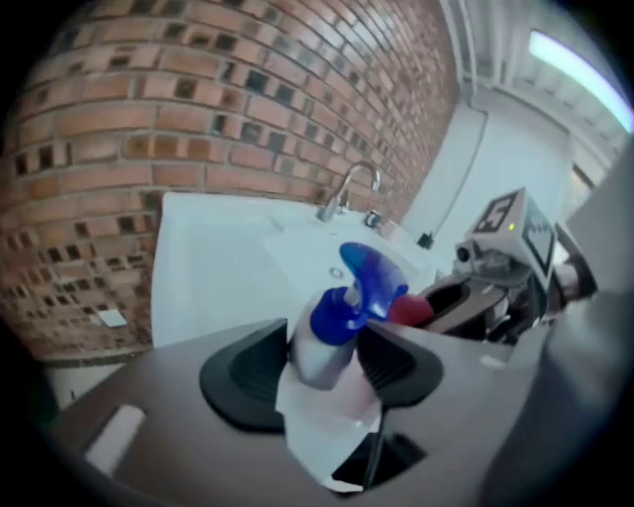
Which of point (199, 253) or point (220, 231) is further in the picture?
point (220, 231)

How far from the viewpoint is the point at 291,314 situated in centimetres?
22.9

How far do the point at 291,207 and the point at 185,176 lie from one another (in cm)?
31.9

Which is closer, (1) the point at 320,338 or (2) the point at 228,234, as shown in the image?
(1) the point at 320,338

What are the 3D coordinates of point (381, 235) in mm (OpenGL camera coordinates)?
(353, 82, -788)

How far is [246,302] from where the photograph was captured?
0.206 meters

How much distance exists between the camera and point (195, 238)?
0.247m

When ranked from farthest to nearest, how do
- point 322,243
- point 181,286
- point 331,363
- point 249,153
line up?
point 322,243, point 249,153, point 181,286, point 331,363

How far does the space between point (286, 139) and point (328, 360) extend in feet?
1.544

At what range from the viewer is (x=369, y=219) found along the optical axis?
2.666 feet

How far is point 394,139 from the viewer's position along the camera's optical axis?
620mm

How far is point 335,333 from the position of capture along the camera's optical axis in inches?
2.95

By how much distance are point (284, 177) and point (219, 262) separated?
12.48 inches

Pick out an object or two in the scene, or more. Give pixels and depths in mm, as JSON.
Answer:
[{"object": "soap dispenser", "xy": [341, 317], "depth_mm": 75}]

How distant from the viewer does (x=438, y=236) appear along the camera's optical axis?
4.200 feet

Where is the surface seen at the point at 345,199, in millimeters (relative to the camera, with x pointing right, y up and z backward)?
(110, 206, -586)

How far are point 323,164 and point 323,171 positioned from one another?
26 millimetres

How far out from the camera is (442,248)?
49.97 inches
